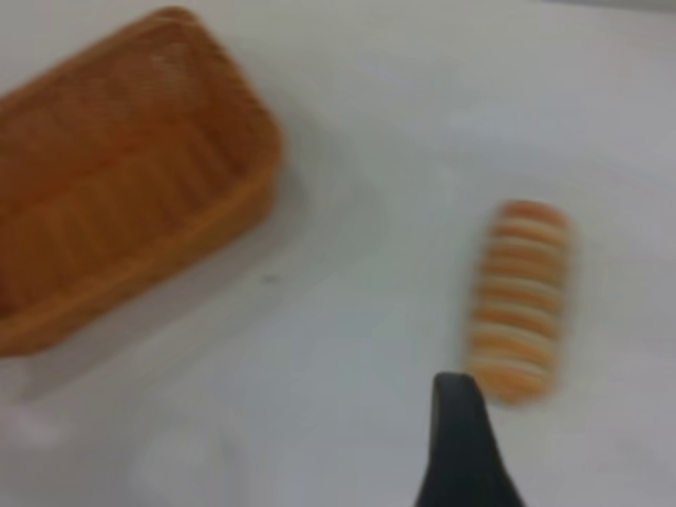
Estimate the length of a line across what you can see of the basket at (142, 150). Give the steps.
True size ≈ 17.1 cm
Edge pixels: (43, 77), (161, 279)
Size in pixels = √((161 - 43)² + (279 - 77)²) = 234 px
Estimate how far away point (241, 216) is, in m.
0.462
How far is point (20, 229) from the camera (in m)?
0.531
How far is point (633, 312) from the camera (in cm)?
43.6
